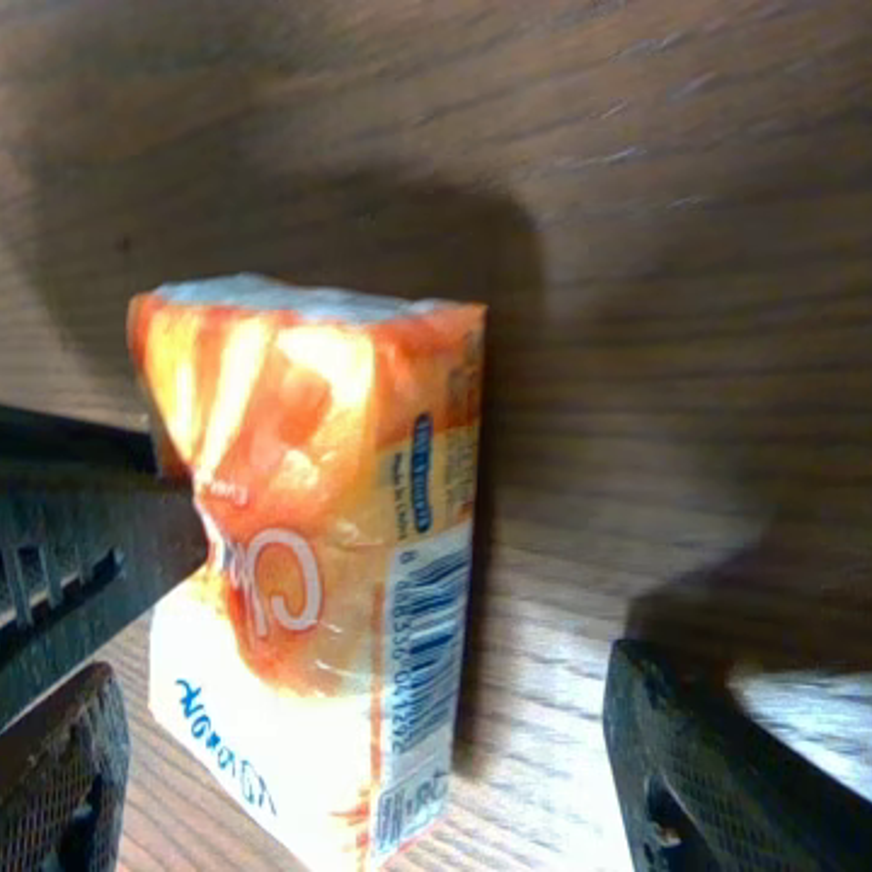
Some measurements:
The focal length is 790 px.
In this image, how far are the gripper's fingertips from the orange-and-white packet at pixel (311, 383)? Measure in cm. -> ~4 centimeters
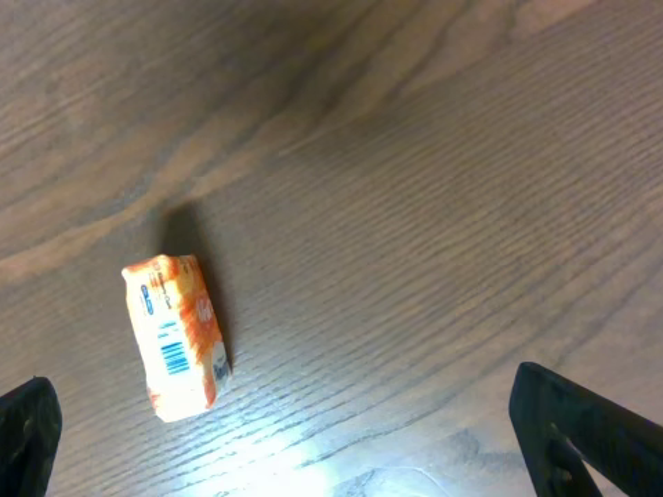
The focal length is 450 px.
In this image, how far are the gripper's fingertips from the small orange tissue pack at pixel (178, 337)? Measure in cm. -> ~12 centimeters
